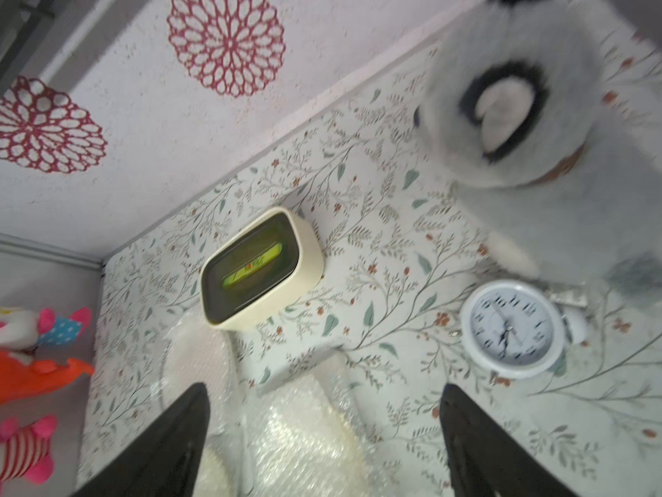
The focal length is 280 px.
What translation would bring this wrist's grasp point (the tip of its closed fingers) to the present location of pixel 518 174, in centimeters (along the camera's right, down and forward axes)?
(12.8, -9.6, 9.3)

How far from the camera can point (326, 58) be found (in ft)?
1.572

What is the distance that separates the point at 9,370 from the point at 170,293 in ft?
1.091

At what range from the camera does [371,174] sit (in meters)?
0.435

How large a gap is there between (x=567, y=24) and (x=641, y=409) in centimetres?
29.2

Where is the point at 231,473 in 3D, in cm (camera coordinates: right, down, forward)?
(-14.5, 30.2, 40.3)

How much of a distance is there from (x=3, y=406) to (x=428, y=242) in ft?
2.880

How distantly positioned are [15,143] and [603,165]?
0.811m

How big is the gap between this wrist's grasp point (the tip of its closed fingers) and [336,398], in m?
0.280

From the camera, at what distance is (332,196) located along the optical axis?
0.460 m

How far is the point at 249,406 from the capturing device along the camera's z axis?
435 mm

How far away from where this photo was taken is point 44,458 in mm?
569

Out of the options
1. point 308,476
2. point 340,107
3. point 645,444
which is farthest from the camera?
point 340,107

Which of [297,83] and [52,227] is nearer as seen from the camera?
[297,83]

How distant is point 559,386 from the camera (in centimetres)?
27.2

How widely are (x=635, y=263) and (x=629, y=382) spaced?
0.106 m

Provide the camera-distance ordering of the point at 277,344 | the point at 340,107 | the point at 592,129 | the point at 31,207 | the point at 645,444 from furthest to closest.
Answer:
1. the point at 31,207
2. the point at 340,107
3. the point at 277,344
4. the point at 645,444
5. the point at 592,129

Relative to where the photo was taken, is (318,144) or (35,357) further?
(35,357)

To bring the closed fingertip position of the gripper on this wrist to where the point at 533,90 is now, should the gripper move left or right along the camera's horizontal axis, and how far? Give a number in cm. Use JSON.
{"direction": "right", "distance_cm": 11.2}

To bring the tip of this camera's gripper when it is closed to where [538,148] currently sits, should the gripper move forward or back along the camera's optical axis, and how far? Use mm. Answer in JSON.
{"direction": "forward", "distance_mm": 77}

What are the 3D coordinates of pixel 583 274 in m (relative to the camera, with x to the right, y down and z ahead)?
(0.216, 0.021, 0.244)

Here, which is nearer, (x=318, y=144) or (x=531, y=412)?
(x=531, y=412)

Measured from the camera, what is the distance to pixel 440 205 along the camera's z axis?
371mm

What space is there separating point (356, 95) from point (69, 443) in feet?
3.049

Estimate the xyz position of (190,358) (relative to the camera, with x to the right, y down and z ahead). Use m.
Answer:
(-0.245, 0.179, 0.481)

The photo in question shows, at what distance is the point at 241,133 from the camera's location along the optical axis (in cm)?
56.9

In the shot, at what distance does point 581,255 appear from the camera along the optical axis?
0.234 metres
